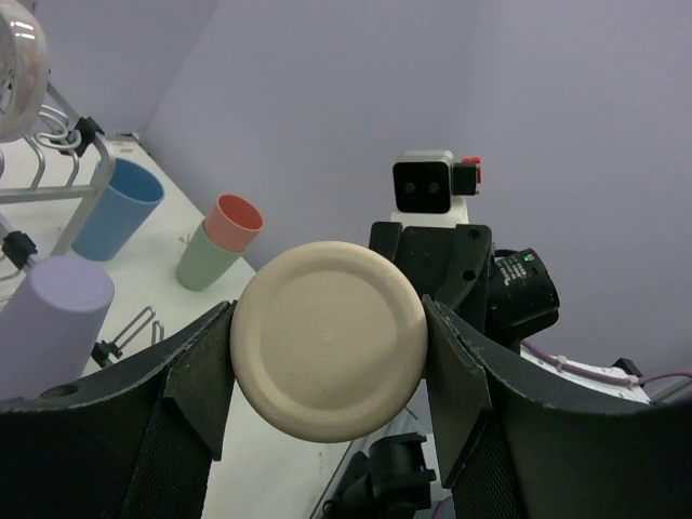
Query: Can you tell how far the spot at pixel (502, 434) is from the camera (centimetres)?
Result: 7.0 centimetres from the camera.
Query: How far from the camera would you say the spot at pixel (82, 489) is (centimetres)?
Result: It's about 6.2 centimetres away.
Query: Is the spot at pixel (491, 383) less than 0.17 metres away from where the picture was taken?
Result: yes
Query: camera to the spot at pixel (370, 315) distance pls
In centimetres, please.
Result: The spot at pixel (370, 315) sits about 12.7 centimetres away.
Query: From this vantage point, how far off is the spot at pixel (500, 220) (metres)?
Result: Roughly 0.703 metres.
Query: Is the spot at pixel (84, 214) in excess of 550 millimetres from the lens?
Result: no
